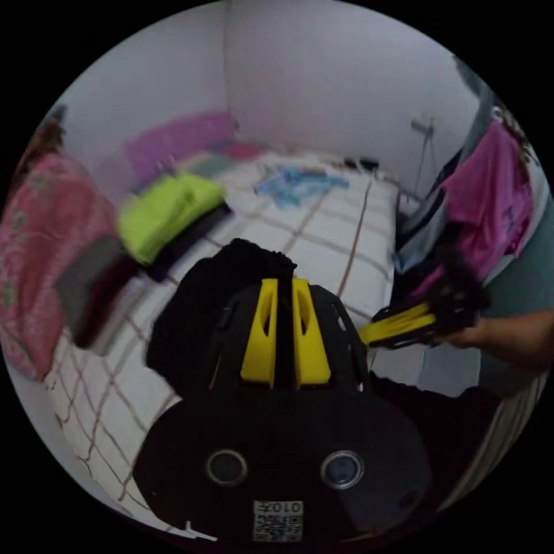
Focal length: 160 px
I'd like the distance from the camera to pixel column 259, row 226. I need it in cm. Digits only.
57.2
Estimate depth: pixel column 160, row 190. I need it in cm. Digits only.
40.4
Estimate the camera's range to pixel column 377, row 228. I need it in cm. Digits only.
57.6
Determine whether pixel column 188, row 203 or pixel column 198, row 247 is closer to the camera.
pixel column 188, row 203
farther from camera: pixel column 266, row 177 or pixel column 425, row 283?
pixel column 266, row 177
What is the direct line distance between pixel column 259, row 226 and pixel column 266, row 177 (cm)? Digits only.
46.1
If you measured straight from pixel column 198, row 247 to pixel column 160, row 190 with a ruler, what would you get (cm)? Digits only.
25.2
